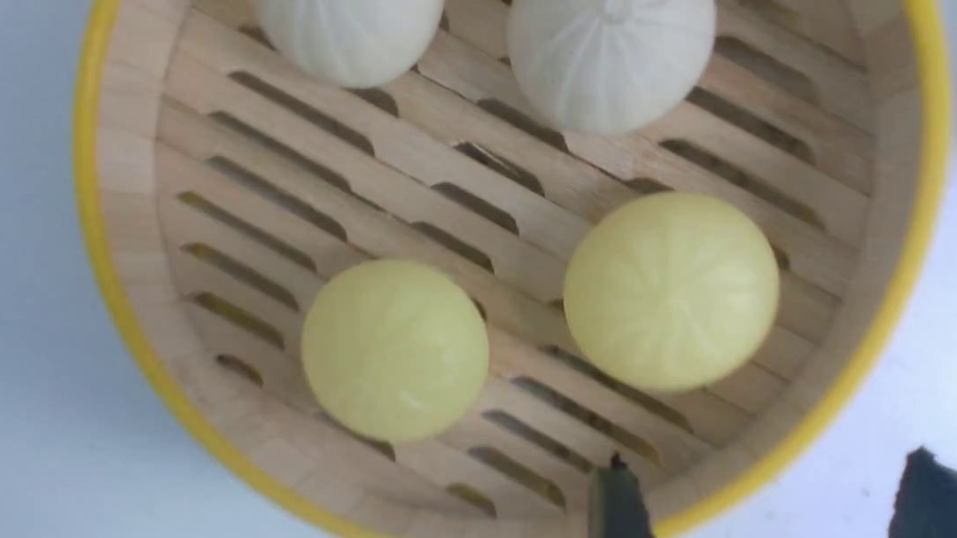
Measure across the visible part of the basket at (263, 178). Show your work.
Real size ≈ 22.9 cm
Edge pixels: (99, 284), (914, 284)
Size in the image = 914 - 99 = 815 px
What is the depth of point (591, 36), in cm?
20.9
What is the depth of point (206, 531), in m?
0.320
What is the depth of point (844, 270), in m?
0.237
